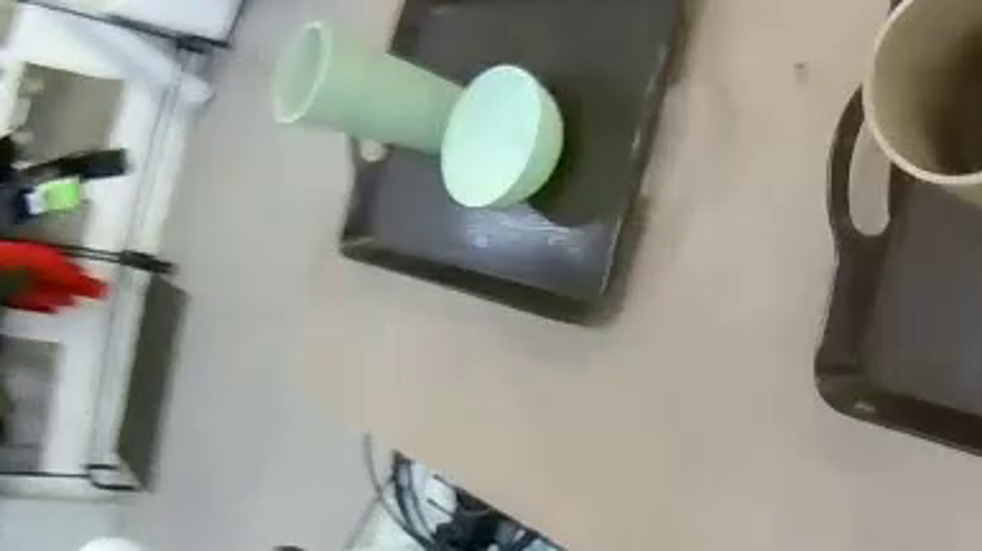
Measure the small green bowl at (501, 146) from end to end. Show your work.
Actual size: about 11.0 cm
Edge pixels: (481, 208), (527, 72)
Apparent size = sqrt((527 - 481)^2 + (208 - 72)^2) = 144 px
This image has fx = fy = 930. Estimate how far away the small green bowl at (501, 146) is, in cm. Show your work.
Distance from the camera = focal length * actual size / apparent size = 930 * 11.0 / 144 = 71.0 cm
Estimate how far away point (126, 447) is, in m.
3.891
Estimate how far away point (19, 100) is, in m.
3.096
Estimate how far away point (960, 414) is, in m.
0.467
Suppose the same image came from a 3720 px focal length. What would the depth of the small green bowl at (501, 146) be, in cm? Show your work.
Distance from the camera = focal length * actual size / apparent size = 3720 * 11.0 / 144 = 284.2 cm
